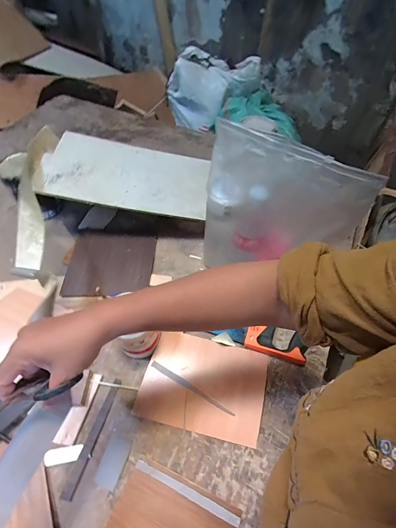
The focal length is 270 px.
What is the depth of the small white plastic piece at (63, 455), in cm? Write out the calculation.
Endpoints: (43, 459), (81, 451)
Physical size ≈ 6.4 cm
Apparent size = √((81 - 43)² + (459 - 451)²) = 39 px
Distance = focal length · physical size / apparent size = 270 · 6.4 / 39 = 44.3 cm
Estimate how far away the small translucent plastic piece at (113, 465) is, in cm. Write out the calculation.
Endpoints: (123, 439), (101, 489)
Physical size ≈ 8.9 cm
Apparent size = √((123 - 101)² + (489 - 439)²) = 55 px
Distance = focal length · physical size / apparent size = 270 · 8.9 / 55 = 43.7 cm
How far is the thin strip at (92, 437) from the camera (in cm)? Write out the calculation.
Endpoints: (116, 386), (65, 500)
Physical size ≈ 21.5 cm
Apparent size = √((116 - 65)² + (500 - 386)²) = 125 px
Distance = focal length · physical size / apparent size = 270 · 21.5 / 125 = 46.4 cm
